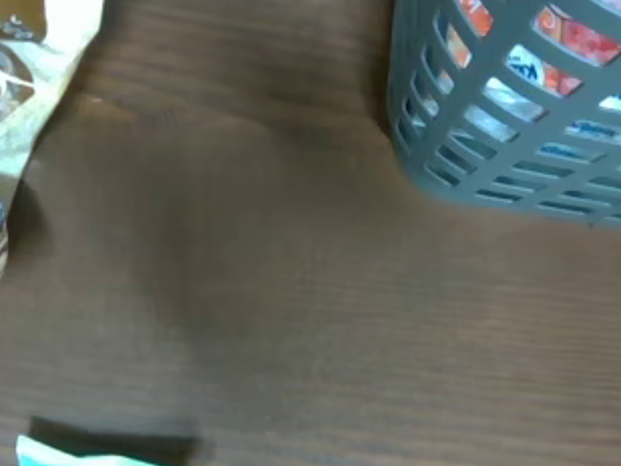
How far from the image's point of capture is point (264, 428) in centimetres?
31.7

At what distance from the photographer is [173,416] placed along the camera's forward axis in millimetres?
312

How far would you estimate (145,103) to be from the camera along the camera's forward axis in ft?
1.156

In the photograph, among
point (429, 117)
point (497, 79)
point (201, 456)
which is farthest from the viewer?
point (201, 456)

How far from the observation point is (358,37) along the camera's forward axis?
383mm

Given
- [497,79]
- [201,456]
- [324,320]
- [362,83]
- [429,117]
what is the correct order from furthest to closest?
[362,83] > [324,320] > [201,456] > [429,117] > [497,79]

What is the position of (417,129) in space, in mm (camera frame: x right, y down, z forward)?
(49, -48, 308)

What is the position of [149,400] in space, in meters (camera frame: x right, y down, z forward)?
(-0.078, 0.081, 0.312)

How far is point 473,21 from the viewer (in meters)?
0.217

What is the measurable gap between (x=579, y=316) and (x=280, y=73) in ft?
0.695

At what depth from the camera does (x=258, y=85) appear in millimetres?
365

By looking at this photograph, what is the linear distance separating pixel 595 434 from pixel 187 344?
21.5cm

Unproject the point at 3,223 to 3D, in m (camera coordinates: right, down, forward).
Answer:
(-0.141, -0.004, 0.293)

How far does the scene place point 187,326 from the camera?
12.77 inches

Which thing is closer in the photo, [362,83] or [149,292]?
[149,292]

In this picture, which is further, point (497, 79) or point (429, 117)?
point (429, 117)

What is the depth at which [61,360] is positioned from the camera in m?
0.311

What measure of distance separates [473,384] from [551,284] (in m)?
0.072

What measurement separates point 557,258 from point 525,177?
93 mm

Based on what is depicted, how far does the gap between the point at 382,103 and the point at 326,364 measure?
0.493ft

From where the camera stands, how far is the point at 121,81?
35.3 centimetres

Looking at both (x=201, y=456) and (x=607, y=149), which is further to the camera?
(x=201, y=456)

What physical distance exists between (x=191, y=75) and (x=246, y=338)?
14.8cm
